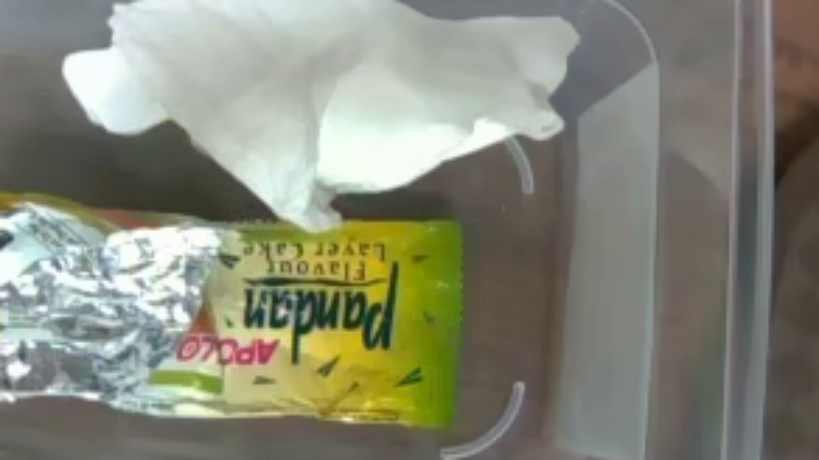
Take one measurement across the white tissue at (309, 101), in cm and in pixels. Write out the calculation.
Real size ≈ 10.6 cm
Opposite edges: (69, 58), (505, 137)
Apparent size = √((505 - 69)² + (137 - 58)²) = 443 px
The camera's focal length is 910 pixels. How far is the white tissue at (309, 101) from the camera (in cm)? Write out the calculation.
Distance = focal length · real size / apparent size = 910 · 10.6 / 443 = 21.8 cm
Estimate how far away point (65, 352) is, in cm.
23.0
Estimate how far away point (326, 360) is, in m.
0.241
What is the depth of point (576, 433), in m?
0.246
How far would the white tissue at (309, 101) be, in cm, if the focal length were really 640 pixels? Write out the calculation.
Distance = focal length · real size / apparent size = 640 · 10.6 / 443 = 15.3 cm
